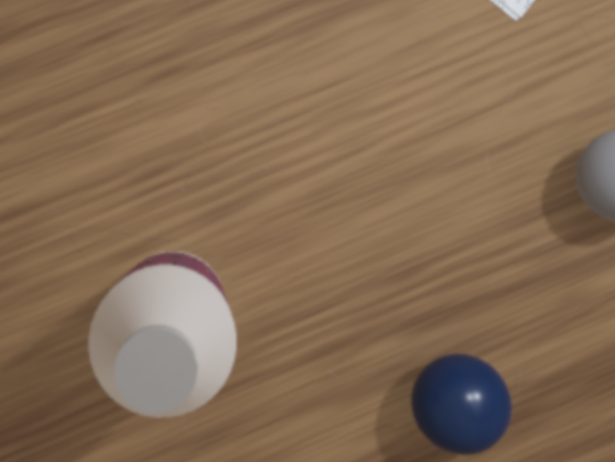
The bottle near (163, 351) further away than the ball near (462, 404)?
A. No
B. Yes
A
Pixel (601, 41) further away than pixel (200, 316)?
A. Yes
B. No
A
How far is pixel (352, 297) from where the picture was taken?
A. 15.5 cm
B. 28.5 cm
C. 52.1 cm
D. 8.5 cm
C
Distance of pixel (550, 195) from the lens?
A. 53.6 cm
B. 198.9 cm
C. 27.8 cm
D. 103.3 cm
A
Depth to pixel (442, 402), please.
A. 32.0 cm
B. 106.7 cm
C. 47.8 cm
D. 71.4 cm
C
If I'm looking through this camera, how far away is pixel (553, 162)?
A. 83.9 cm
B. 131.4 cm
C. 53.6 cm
C
